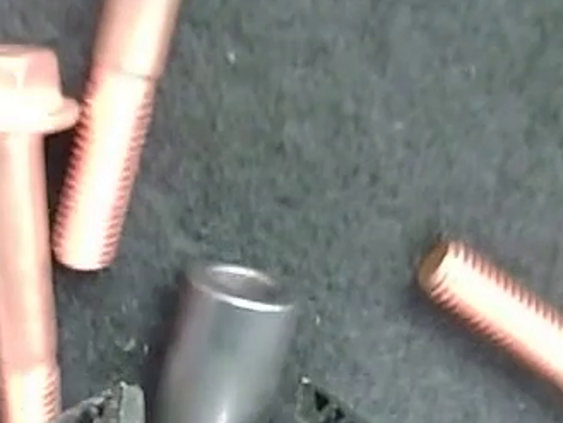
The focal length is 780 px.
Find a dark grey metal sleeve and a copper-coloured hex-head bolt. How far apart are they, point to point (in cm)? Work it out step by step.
Dark grey metal sleeve: pixel (219, 381), depth ≈ 12.3 cm
Copper-coloured hex-head bolt: pixel (16, 247), depth ≈ 11.8 cm
Offset in the image plane ≈ 3.8 cm
Depth offset = 12.3 - 11.8 = 0.5 cm
Total distance = √(offset in the image plane² + depth offset²) = √(3.8² + 0.5²) = 3.8 cm
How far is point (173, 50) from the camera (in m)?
0.121
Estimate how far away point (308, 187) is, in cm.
12.7
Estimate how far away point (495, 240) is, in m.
0.130
